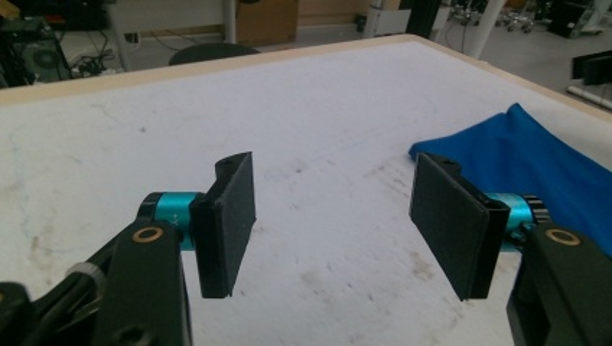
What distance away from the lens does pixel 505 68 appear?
253.0 centimetres

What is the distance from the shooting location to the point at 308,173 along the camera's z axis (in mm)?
267

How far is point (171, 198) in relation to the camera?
8.4 cm

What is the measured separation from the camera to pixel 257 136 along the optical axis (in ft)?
0.985

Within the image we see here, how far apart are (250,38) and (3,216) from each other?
2151 mm

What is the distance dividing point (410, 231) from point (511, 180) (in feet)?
0.429

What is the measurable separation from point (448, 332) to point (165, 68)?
40.1cm

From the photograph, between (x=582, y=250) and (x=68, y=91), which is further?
(x=68, y=91)

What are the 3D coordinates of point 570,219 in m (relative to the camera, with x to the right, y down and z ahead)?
(0.218, 0.038, 0.255)

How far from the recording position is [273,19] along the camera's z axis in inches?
85.07

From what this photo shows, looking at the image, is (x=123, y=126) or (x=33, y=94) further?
(x=33, y=94)

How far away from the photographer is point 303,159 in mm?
281

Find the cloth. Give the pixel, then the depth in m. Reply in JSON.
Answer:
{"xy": [533, 166], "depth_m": 0.310}

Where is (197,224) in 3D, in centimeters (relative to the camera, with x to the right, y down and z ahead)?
(-2.6, 1.2, 7.5)

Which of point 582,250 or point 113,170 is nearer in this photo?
point 582,250

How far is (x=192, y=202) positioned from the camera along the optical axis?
7.8 cm

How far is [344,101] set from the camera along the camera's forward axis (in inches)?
14.77

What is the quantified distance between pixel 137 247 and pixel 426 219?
0.085 metres
